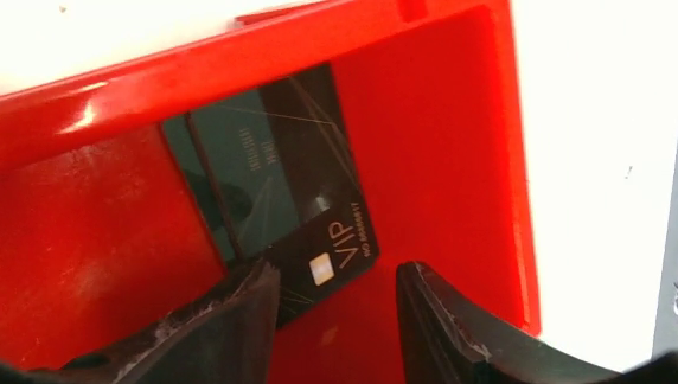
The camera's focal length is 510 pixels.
Operator: Depth check: is the red bin located at (59, 244) in front of the black card located at (285, 179) from the camera's point of view?
Robot: yep
Operator: What's the distance to point (14, 14) from the camera position?
Robot: The depth is 137 mm.
Operator: Okay, point (49, 25) versus point (390, 104): which one's closer to the camera?
Robot: Point (49, 25), I think.
Operator: I need the actual distance from the black card located at (285, 179) to the red bin located at (59, 244), not the on-screen one.
Robot: The distance is about 74 mm.
Operator: How much distance separates the camera from point (95, 315)?
Robot: 159 mm.
Operator: Tell me how far into the scene point (645, 347) sits, measured from the camera.
Robot: Roughly 424 mm.
Operator: From where the camera is, is point (372, 253) the more distant one compared to point (562, 26)?
Robot: nope
